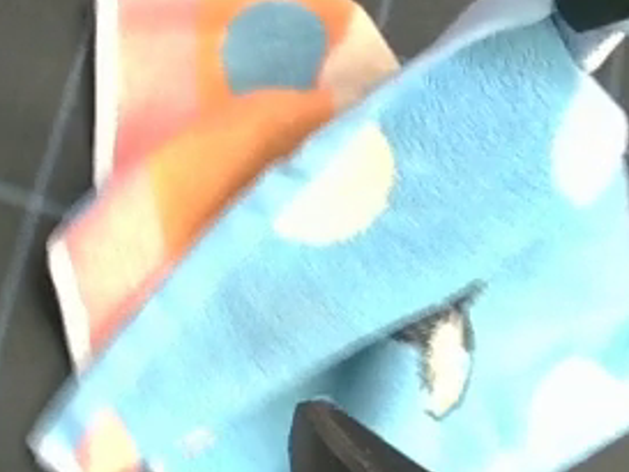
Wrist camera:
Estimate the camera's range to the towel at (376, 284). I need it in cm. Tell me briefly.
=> Somewhere near 29.2 cm.
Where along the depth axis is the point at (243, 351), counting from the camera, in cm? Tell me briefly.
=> Close to 28.6 cm.
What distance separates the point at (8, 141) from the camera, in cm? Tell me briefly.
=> Around 30.1 cm.
